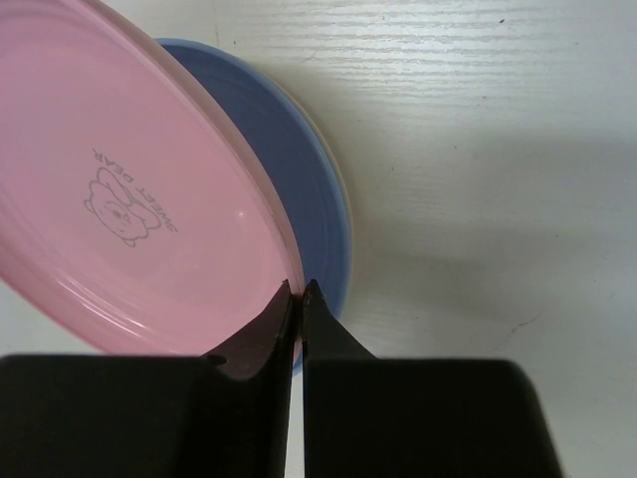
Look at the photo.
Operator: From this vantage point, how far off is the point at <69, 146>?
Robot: around 15.7 centimeters
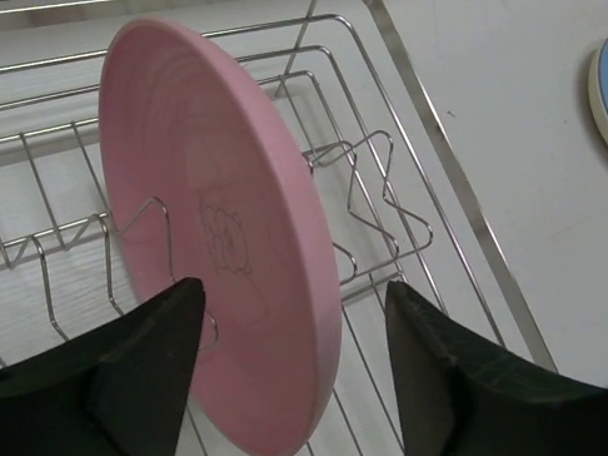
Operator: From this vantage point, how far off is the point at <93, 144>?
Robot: around 33.6 centimeters
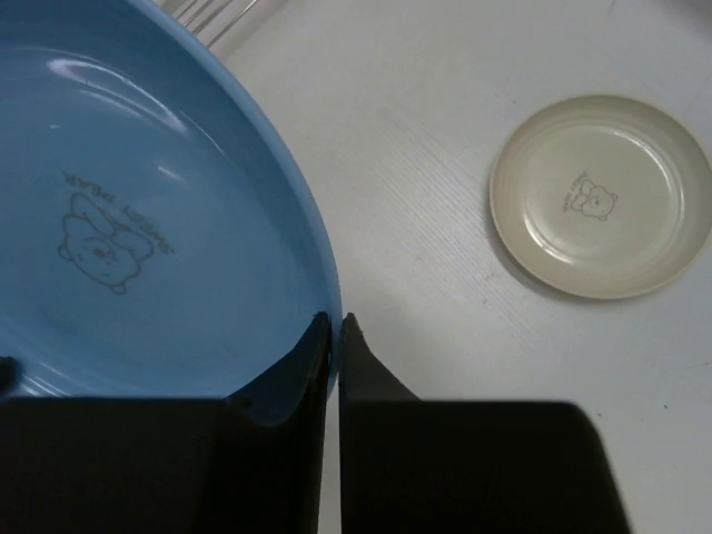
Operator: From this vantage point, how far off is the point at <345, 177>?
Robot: around 46.9 centimeters
